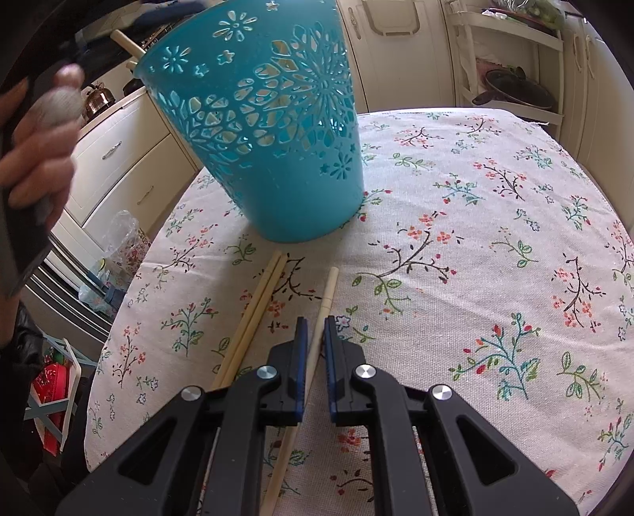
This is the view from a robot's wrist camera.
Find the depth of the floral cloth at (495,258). Along the camera's viewing axis, the floral cloth at (495,258) is 119 mm out.
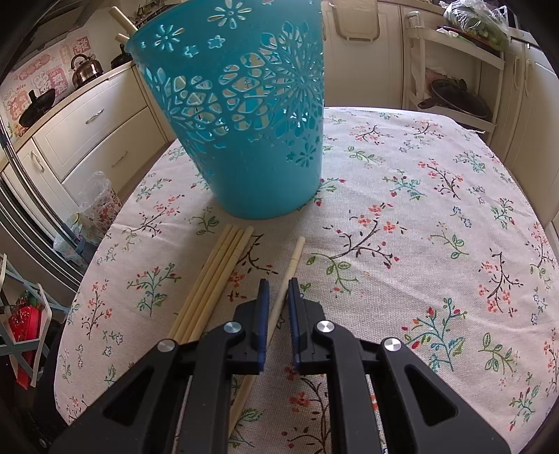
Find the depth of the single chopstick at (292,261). Along the camera's viewing axis, the single chopstick at (292,261) is 140 mm out.
